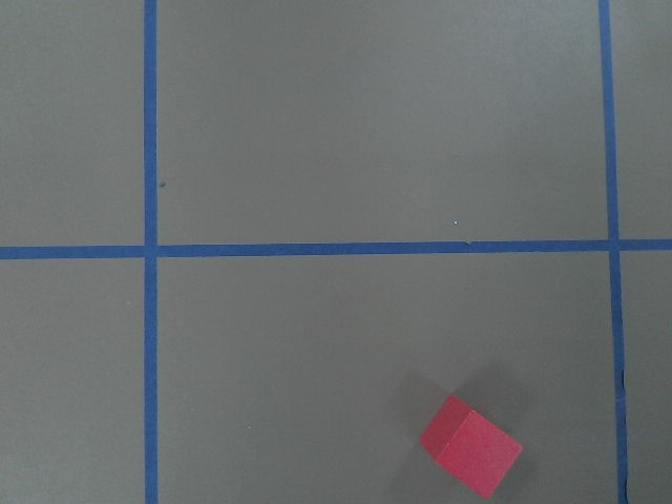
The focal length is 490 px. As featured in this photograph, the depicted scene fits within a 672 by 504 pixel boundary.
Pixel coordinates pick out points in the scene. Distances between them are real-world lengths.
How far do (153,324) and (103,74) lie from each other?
213 millimetres

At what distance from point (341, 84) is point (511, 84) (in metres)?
0.152

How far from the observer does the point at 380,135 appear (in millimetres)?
422

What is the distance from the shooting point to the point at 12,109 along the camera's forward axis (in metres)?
0.398

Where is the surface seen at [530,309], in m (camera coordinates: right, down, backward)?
(0.171, 0.048, -0.428)

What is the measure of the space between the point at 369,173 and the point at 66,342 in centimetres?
28.6

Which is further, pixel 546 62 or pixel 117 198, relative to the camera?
pixel 546 62

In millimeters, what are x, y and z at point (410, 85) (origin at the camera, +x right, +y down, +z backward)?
(65, -147, -426)

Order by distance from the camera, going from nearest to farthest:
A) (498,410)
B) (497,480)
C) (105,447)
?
(497,480) → (105,447) → (498,410)

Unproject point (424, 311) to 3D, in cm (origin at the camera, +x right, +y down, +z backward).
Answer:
(7.6, 4.9, -42.0)

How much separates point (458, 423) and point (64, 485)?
12.56 inches

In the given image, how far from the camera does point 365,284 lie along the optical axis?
0.417m

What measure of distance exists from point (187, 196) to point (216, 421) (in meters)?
0.188

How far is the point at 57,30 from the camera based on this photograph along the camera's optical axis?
40.3cm

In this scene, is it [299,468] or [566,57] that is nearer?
[299,468]

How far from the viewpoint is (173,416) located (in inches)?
15.76

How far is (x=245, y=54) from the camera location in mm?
415

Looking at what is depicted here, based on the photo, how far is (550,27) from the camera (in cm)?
43.8

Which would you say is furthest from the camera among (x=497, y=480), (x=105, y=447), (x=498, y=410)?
(x=498, y=410)

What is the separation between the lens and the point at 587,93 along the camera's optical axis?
43.9cm

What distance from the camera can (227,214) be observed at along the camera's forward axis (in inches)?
16.11

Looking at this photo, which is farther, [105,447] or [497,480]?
[105,447]

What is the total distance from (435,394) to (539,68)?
30.3cm
